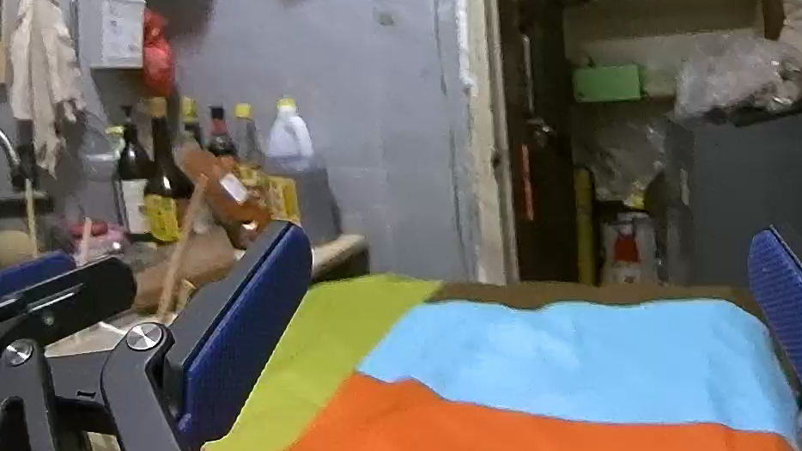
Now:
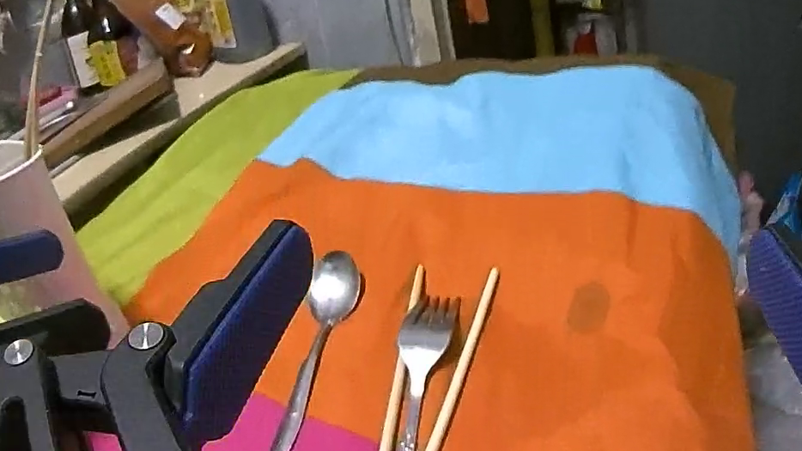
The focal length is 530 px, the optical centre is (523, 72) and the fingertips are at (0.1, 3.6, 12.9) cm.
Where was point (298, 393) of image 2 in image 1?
out of view
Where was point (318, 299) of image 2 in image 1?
out of view
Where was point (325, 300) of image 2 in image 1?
out of view
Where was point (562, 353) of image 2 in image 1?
out of view
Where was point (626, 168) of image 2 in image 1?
[718, 399]
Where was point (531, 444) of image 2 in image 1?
out of view
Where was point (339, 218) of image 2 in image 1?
[457, 441]
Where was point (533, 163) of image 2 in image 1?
[634, 395]
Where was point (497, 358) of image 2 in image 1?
out of view
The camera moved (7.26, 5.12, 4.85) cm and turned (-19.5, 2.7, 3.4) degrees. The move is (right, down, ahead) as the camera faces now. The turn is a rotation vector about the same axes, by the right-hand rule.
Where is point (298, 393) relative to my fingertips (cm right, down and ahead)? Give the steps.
Match in image 1: out of view, so can't triangulate
Estimated depth: about 20.1 cm
Right of the camera: about -10.7 cm
Down from the camera: about 15.3 cm
Offset = (right, down, depth) - fingertips = (-10.7, 15.3, 20.1) - (0.1, 3.6, 12.9) = (-10.8, 11.7, 7.2) cm
Would the fingertips close on that exact spot? no
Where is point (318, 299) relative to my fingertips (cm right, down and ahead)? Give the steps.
Match in image 1: out of view, so can't triangulate
Estimated depth: about 25.4 cm
Right of the camera: about -11.2 cm
Down from the camera: about 12.4 cm
Offset = (right, down, depth) - fingertips = (-11.2, 12.4, 25.4) - (0.1, 3.6, 12.9) = (-11.3, 8.8, 12.5) cm
Would the fingertips close on that exact spot? no
